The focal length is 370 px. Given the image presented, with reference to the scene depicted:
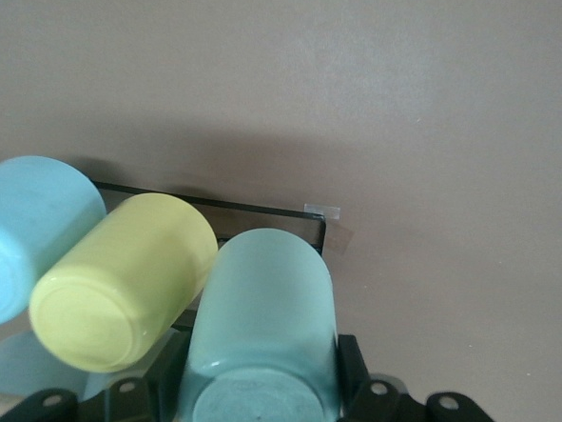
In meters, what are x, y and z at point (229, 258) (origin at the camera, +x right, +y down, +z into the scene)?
(-0.025, 0.024, 0.183)

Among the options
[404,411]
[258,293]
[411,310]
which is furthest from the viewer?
[411,310]

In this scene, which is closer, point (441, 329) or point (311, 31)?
point (311, 31)

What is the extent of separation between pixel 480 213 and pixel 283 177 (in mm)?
170

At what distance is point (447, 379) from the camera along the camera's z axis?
1.166 feet

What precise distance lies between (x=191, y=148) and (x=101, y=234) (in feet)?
0.447

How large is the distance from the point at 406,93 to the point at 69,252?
9.87 inches

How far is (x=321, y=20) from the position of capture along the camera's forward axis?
0.272 meters

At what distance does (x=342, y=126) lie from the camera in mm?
293

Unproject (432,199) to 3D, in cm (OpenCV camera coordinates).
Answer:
(12.7, -1.0, 30.6)

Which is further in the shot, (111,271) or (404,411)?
(111,271)

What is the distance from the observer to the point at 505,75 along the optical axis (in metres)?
0.276

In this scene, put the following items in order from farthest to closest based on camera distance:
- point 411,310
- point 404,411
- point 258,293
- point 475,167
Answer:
point 411,310, point 475,167, point 258,293, point 404,411

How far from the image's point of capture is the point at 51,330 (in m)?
0.168

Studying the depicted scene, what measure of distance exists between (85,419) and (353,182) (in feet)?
0.806

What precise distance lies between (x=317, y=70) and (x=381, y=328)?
23.6 centimetres

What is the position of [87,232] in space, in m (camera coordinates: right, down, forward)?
(-0.110, 0.012, 0.211)

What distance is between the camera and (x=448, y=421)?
0.309 feet

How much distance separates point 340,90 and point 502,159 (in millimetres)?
144

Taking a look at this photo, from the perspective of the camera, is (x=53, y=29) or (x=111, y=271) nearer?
(x=111, y=271)

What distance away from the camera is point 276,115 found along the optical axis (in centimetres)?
29.3

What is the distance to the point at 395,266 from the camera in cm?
32.4

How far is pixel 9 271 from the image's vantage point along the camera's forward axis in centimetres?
17.0
